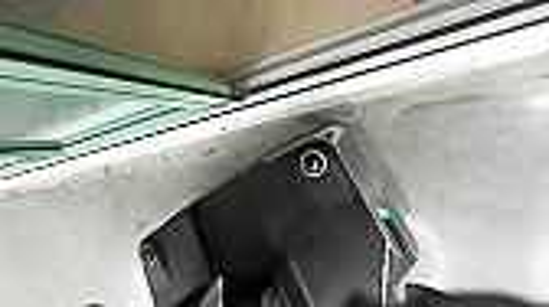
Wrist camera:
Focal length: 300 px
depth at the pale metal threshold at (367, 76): 761 mm.
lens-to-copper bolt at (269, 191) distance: No copper bolt in this image.
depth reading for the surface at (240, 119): 963 mm.
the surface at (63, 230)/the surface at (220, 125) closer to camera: The surface at (220, 125).
